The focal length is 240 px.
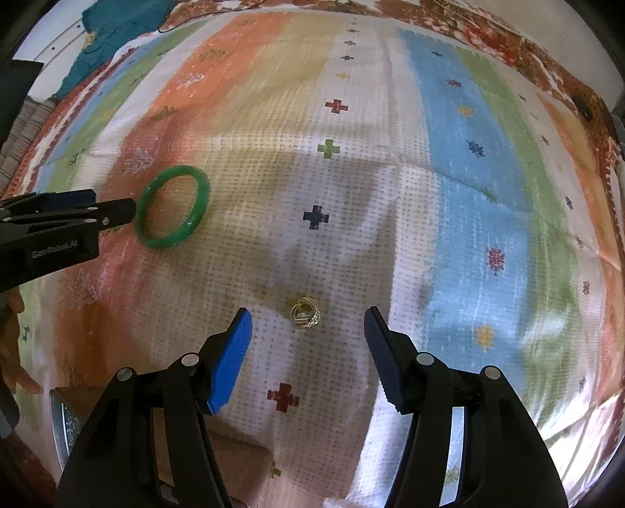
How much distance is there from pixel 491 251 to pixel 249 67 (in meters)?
0.312

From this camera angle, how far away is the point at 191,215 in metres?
0.156

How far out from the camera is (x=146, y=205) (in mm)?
163

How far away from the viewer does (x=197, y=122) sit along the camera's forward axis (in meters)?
0.186

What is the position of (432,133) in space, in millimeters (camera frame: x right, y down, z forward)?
(109, -110, 177)

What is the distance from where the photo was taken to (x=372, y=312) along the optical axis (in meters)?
0.108

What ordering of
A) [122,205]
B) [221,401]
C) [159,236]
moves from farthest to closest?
1. [159,236]
2. [122,205]
3. [221,401]

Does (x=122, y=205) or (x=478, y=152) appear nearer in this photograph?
(x=122, y=205)

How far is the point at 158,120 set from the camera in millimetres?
192

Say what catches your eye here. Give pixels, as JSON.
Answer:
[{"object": "gold ring", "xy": [305, 313]}]

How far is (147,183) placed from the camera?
0.171 metres

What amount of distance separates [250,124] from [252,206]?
0.081 m

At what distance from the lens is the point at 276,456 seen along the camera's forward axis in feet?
0.365

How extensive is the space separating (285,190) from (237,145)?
6.3 centimetres

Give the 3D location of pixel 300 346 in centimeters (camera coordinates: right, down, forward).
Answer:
(-0.7, 5.3, 13.3)

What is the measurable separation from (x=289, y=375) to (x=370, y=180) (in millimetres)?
138

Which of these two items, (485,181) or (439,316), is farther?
(485,181)

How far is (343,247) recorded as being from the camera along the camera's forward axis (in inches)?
5.80
